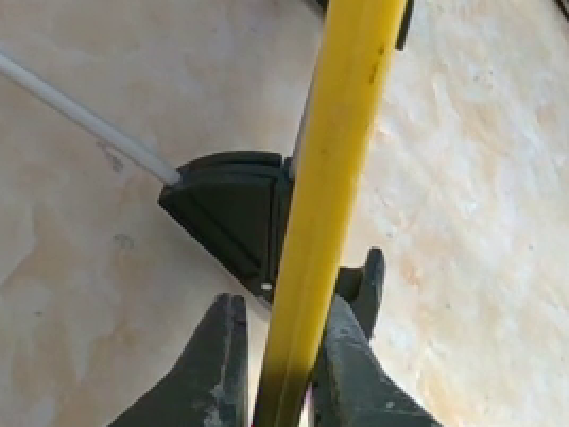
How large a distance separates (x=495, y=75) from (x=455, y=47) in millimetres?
35

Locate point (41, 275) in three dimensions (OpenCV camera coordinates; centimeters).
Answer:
(-5.9, 1.5, 22.3)

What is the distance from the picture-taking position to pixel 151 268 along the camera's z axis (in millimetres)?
249

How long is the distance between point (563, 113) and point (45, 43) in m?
0.357

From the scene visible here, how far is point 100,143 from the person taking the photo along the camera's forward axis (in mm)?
256

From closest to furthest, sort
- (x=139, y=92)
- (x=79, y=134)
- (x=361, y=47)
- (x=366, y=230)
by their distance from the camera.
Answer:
(x=361, y=47)
(x=79, y=134)
(x=139, y=92)
(x=366, y=230)

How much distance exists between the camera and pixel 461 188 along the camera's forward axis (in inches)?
15.68

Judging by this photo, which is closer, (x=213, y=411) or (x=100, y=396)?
(x=213, y=411)

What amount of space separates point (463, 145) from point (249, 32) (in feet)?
0.435

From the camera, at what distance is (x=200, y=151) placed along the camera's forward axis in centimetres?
28.5

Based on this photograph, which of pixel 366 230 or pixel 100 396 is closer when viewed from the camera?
pixel 100 396

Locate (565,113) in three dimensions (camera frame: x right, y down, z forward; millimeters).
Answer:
(164, -58, 534)

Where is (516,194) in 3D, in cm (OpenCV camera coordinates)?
(11.0, -0.9, 43.6)

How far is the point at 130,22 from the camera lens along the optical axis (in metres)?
0.287

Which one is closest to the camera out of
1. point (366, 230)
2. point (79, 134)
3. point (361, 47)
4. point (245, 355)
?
point (361, 47)

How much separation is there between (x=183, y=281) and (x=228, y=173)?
0.108 ft

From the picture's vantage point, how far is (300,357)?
0.113m

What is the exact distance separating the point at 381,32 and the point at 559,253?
14.86 inches

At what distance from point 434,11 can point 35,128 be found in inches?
10.76

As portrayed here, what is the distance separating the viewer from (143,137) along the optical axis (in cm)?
26.9

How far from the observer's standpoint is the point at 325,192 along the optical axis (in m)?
0.097

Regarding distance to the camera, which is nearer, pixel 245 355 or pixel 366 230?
pixel 245 355

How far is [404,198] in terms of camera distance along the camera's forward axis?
36.1 centimetres
